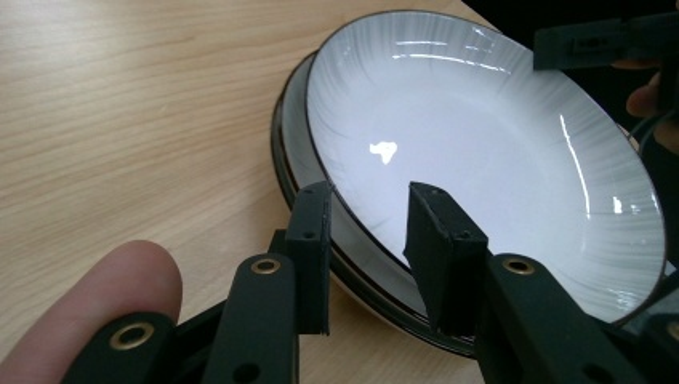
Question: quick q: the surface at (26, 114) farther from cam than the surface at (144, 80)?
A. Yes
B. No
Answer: B.

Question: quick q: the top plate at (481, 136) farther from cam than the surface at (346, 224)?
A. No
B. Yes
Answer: B.

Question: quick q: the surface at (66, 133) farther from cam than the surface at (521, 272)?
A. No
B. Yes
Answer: B.

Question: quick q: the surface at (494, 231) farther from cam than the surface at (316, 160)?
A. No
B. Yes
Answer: B.

